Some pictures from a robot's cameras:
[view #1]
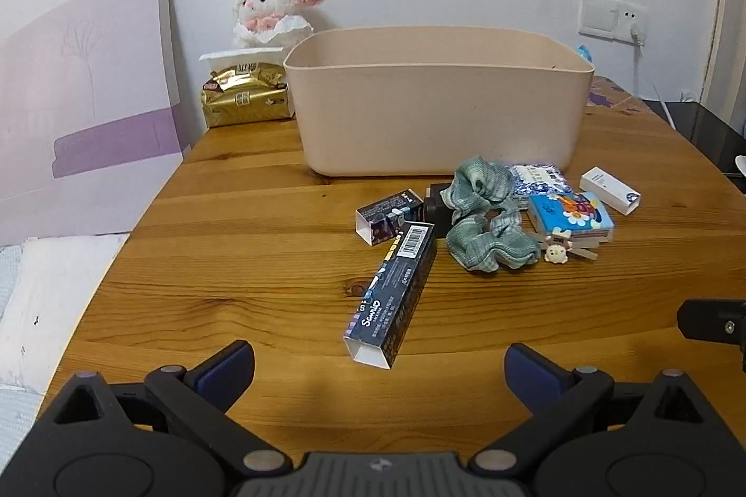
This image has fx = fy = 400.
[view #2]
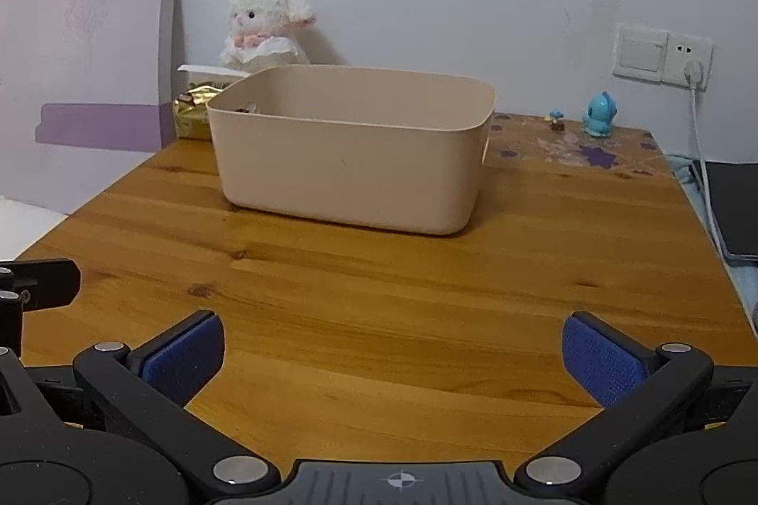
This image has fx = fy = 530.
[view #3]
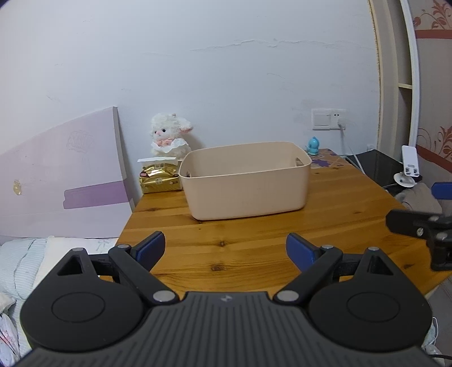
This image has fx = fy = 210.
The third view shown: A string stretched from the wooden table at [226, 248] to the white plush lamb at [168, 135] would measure 46.2 centimetres.
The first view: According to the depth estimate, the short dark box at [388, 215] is 30.2 centimetres from the camera.
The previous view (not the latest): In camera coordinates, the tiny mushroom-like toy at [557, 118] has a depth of 82.5 centimetres.
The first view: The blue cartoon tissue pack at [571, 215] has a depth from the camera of 29.4 centimetres.
